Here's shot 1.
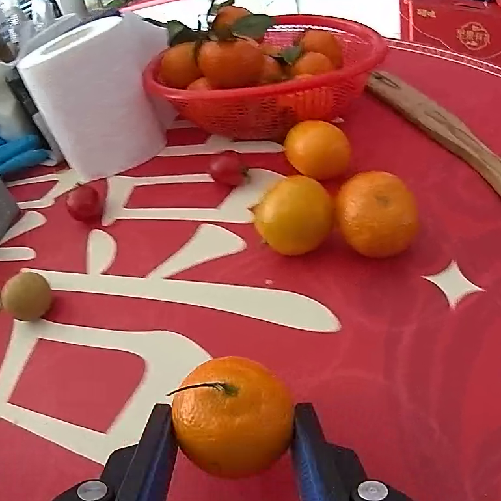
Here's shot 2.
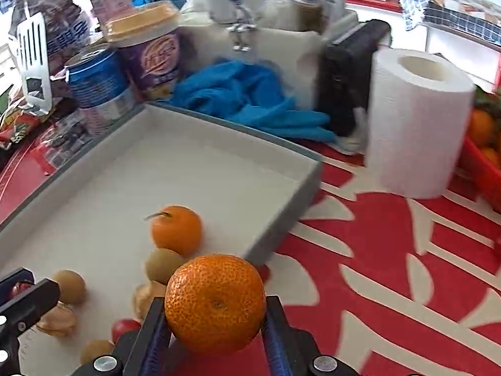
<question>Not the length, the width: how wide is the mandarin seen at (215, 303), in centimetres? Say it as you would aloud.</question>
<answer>Four centimetres.</answer>
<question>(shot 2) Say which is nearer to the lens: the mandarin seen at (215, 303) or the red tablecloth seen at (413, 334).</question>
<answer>The mandarin.</answer>
